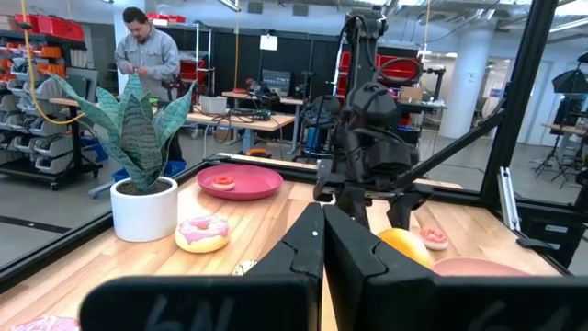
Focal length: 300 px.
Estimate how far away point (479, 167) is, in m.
3.90
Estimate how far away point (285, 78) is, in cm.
393.3
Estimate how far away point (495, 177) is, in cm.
69.0
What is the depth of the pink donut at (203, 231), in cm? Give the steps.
Real size ~ 7.6 cm
Edge pixels: (175, 233), (228, 233)
Apparent size = 228 - 175 = 53 px
Depth = focal length * real size / apparent size = 300 * 7.6 / 53 = 43.0 cm
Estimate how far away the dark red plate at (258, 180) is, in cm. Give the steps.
Real size ~ 18.7 cm
Edge pixels: (198, 182), (282, 182)
Apparent size = 282 - 198 = 84 px
Depth = focal length * real size / apparent size = 300 * 18.7 / 84 = 66.8 cm
